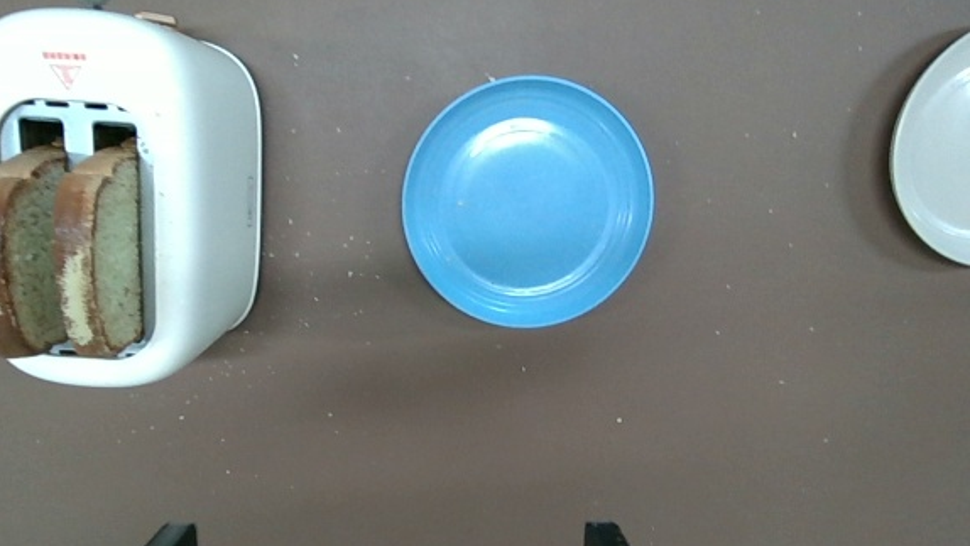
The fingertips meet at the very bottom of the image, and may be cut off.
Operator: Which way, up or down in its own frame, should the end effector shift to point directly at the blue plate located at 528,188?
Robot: up
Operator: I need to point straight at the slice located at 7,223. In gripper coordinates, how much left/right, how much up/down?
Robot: 7.9 inches left and 3.2 inches up
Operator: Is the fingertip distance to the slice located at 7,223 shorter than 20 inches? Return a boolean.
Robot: true
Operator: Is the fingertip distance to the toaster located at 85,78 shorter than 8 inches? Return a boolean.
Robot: false
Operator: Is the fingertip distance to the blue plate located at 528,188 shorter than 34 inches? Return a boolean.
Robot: true
